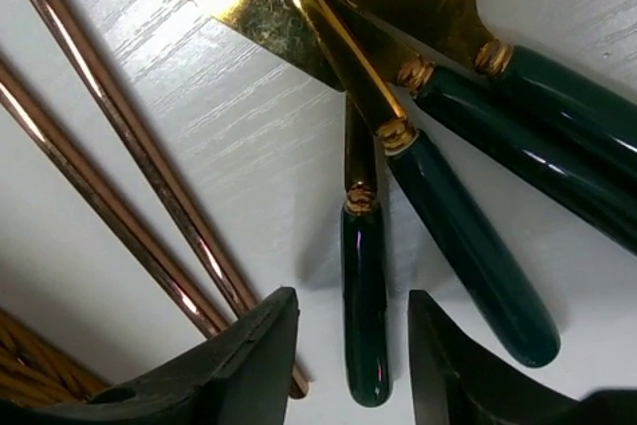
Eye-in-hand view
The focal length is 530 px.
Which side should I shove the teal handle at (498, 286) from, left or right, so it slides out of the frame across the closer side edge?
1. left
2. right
1

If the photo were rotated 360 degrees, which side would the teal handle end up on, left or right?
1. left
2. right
2

